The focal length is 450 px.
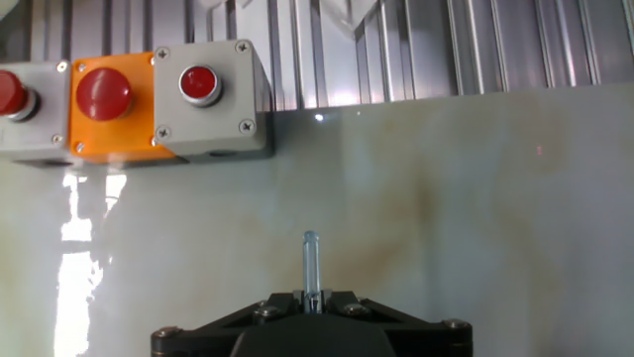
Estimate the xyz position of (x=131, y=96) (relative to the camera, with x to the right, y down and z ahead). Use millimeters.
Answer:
(-140, -58, 332)

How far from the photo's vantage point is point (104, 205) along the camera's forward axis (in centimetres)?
40.0

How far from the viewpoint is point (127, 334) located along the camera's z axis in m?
0.38

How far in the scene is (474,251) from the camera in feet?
1.24

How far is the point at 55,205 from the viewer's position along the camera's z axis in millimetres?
403

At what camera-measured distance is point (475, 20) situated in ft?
1.35

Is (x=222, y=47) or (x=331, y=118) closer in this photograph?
(x=222, y=47)

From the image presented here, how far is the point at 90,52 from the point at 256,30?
0.519ft

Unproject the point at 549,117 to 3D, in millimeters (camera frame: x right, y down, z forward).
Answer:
(199, -49, 391)

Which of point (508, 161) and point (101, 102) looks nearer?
point (101, 102)

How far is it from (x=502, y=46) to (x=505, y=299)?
0.728 ft

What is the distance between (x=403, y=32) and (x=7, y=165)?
0.38 m

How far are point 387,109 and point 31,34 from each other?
349 millimetres

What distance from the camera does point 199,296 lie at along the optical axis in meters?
0.39

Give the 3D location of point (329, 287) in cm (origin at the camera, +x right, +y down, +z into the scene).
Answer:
(0.8, 9.6, 38.1)

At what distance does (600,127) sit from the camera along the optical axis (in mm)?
387

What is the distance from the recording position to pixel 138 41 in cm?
42.5

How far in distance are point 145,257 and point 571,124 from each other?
387 mm

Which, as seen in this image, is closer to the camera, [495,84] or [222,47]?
[222,47]

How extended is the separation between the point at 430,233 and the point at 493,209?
0.06m

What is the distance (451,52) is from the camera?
40.7 centimetres
